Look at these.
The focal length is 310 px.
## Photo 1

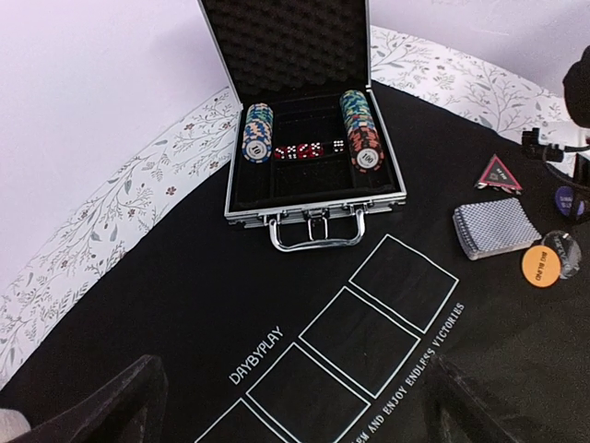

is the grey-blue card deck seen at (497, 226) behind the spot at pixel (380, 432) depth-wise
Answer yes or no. Yes
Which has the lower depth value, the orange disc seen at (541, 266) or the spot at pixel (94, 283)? The orange disc seen at (541, 266)
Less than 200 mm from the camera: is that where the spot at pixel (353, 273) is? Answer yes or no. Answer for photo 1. No
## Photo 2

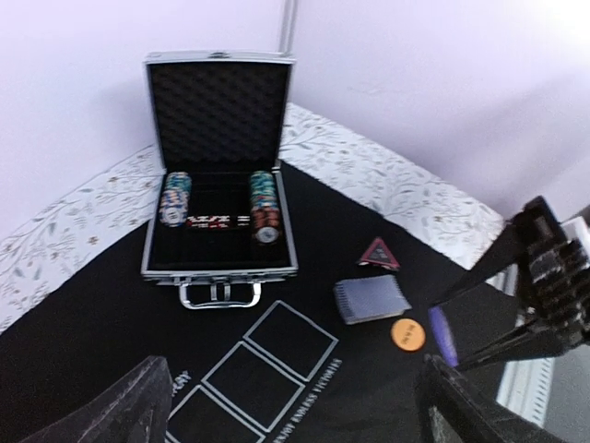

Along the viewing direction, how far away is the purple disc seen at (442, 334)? ~188 mm
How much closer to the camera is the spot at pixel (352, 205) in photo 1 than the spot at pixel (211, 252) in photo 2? 108 mm
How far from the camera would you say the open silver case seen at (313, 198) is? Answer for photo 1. ~337 mm
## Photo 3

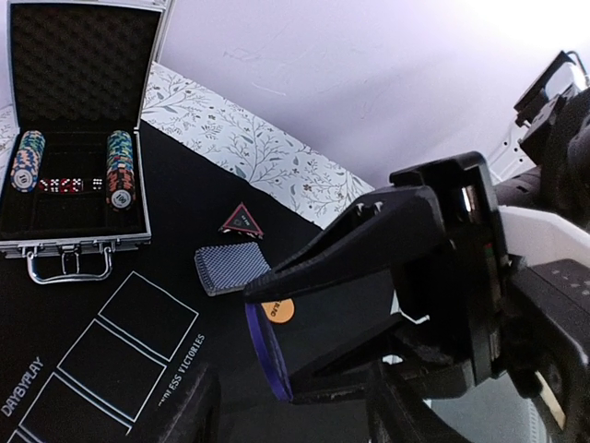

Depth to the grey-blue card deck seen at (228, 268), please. ~375 mm
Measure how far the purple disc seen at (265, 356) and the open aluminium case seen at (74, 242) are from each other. ~301 mm
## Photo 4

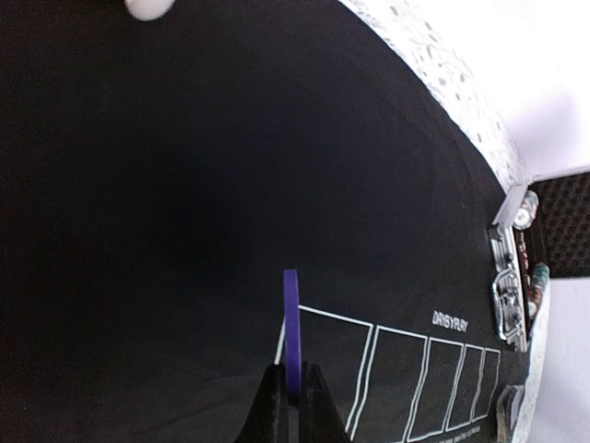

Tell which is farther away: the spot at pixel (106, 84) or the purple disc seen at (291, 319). The spot at pixel (106, 84)
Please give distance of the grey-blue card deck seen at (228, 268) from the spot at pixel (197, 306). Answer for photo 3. ~62 mm
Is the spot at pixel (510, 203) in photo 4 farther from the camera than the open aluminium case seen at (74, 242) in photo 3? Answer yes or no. Yes
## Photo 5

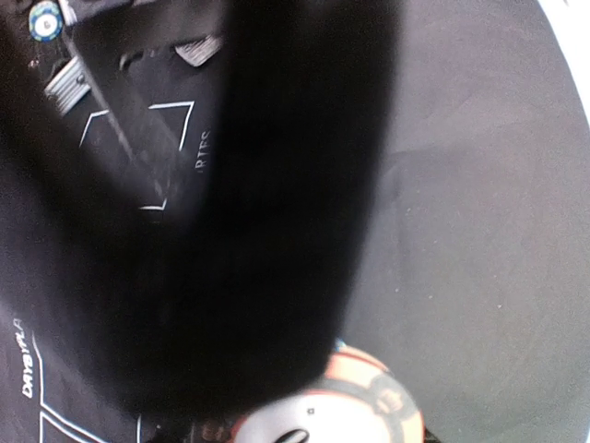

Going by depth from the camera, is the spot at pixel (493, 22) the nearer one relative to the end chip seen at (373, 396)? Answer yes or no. No
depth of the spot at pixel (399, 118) ~155 mm
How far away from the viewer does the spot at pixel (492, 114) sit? ~147 mm
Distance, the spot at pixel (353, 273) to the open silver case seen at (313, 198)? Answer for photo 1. ~90 mm
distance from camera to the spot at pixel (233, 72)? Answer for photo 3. ~714 mm
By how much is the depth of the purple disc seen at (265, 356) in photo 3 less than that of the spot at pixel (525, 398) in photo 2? 224 mm
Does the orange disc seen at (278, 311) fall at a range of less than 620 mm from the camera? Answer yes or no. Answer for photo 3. Yes
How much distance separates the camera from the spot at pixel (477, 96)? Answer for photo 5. ~151 mm
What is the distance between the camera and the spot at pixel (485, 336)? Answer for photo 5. ~122 mm
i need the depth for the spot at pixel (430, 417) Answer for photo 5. ~116 mm
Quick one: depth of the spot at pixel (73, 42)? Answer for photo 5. ~62 mm
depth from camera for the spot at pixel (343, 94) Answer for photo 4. ~212 mm
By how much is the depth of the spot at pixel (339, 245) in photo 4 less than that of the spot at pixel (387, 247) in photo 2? 312 mm
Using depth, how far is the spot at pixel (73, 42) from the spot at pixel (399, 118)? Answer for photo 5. ~149 mm
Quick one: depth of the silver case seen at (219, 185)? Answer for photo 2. ~520 mm
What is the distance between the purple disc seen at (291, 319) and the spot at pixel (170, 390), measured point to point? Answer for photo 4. ~82 mm
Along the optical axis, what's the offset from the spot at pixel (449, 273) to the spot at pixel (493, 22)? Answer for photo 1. ~181 mm
